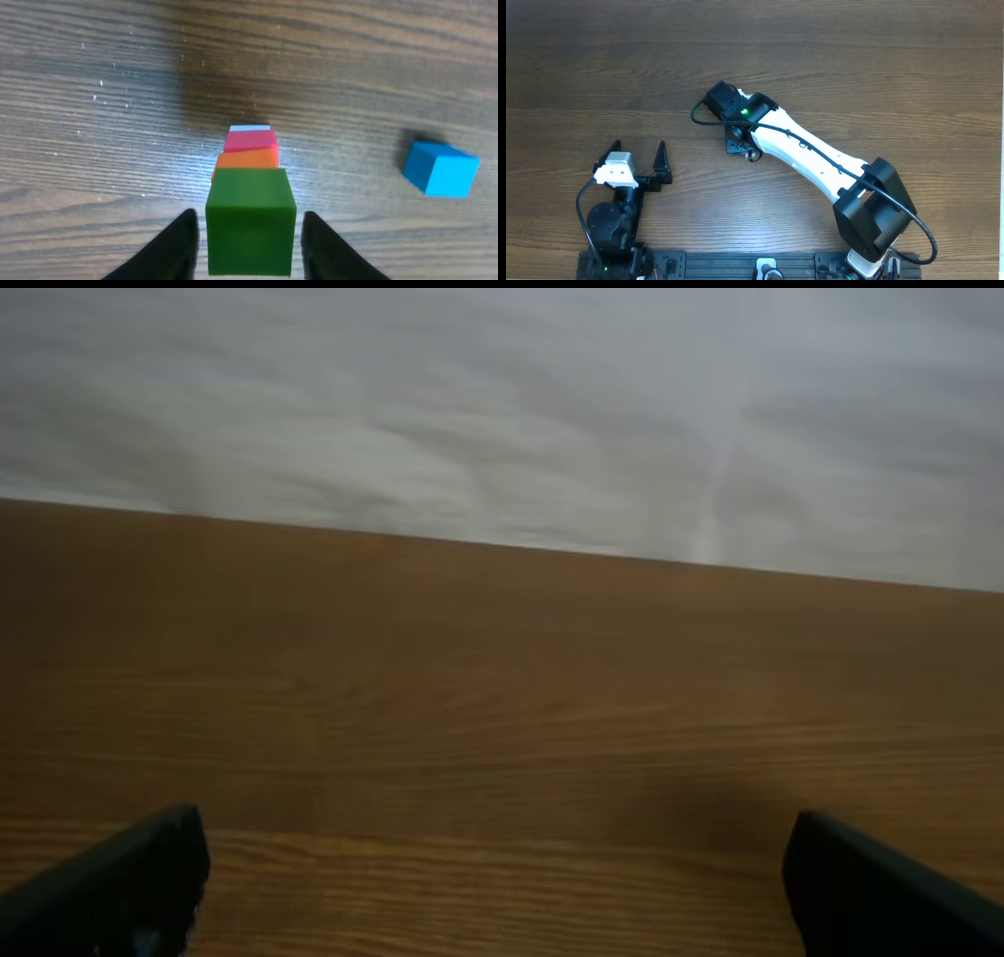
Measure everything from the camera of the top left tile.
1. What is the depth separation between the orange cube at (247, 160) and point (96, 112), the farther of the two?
62 mm
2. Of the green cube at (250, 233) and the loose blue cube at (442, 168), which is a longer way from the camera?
the loose blue cube
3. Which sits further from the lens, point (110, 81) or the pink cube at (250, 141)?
point (110, 81)
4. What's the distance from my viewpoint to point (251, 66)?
163 mm
